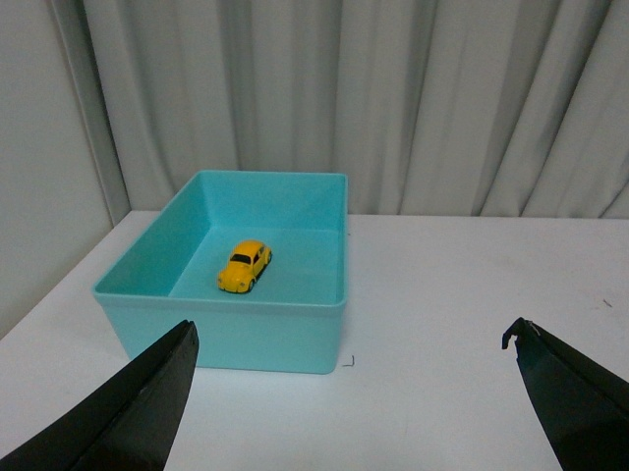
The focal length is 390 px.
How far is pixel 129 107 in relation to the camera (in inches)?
23.29

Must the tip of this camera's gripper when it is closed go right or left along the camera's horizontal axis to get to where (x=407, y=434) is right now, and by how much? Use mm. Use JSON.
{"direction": "right", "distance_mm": 75}

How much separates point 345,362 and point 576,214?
53.0 centimetres

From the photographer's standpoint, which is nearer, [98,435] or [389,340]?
[98,435]

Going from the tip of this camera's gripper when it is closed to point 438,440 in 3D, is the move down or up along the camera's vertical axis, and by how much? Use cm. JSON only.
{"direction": "down", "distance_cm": 15.6}

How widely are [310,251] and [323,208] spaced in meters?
0.075

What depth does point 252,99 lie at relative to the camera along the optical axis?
23.61 inches

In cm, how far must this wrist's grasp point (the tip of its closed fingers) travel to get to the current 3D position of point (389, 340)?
36.8

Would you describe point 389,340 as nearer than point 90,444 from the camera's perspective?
No

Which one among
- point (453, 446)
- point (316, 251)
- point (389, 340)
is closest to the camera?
point (453, 446)

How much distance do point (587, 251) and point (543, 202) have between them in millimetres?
104

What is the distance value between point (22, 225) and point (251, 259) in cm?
28.1

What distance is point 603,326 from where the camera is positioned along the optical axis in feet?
1.570

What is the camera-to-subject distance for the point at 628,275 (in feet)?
1.865

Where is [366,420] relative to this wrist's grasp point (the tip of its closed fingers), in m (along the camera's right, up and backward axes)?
(0.039, -0.146, -0.262)

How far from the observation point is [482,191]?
2.195 ft

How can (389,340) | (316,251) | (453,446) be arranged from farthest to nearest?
(316,251) > (389,340) > (453,446)

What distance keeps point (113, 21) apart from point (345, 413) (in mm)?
573

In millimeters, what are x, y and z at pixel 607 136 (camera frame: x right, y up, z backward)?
(450, 160, -595)

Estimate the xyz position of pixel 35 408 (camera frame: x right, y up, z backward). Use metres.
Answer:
(-0.269, -0.162, -0.375)

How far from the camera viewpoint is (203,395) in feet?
1.261

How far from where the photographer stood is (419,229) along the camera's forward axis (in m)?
0.688

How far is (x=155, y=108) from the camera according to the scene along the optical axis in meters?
0.604

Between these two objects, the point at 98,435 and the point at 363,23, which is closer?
the point at 98,435

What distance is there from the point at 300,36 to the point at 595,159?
495 millimetres

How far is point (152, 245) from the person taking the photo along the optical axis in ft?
1.519

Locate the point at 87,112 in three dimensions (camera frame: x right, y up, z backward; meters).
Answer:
(-0.337, 0.192, -0.578)
